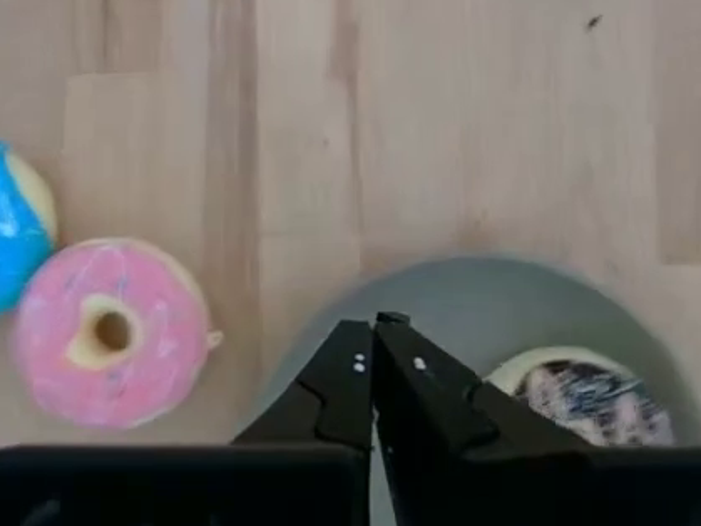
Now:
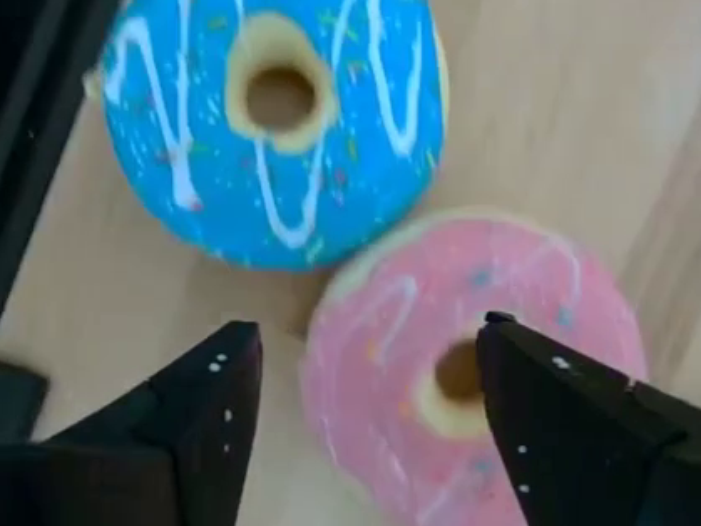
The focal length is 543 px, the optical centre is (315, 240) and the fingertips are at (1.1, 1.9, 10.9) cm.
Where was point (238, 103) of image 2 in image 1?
out of view
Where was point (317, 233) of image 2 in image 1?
out of view
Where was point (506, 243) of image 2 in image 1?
[77, 258]
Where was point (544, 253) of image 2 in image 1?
[98, 255]
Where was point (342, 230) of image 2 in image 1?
out of view
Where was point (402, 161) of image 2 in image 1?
[12, 239]
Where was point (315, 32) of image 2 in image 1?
out of view
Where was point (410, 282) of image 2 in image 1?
[38, 298]
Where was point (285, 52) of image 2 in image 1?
out of view
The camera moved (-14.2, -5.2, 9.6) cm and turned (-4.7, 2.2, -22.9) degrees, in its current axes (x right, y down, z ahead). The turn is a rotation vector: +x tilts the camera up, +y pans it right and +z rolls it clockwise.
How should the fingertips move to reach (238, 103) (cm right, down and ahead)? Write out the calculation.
Match in image 1: out of view, so can't triangulate
Depth ≈ 12.7 cm
Right of the camera = (x - centre x) · depth / focal length = (238 - 315) · 12.7 / 543 = -1.8 cm
Down from the camera = (y - centre y) · depth / focal length = (103 - 240) · 12.7 / 543 = -3.2 cm
Offset = (right, down, depth) - fingertips = (-1.8, -3.2, 12.7) - (1.1, 1.9, 10.9) = (-2.9, -5.1, 1.8) cm
Between the fingers? no
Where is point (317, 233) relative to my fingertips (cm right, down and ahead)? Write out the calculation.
Match in image 1: out of view, so can't triangulate
Depth ≈ 12.4 cm
Right of the camera = (x - centre x) · depth / focal length = (317 - 315) · 12.4 / 543 = 0.0 cm
Down from the camera = (y - centre y) · depth / focal length = (233 - 240) · 12.4 / 543 = -0.2 cm
Offset = (right, down, depth) - fingertips = (0.0, -0.2, 12.4) - (1.1, 1.9, 10.9) = (-1.1, -2.1, 1.5) cm
Between the fingers? no
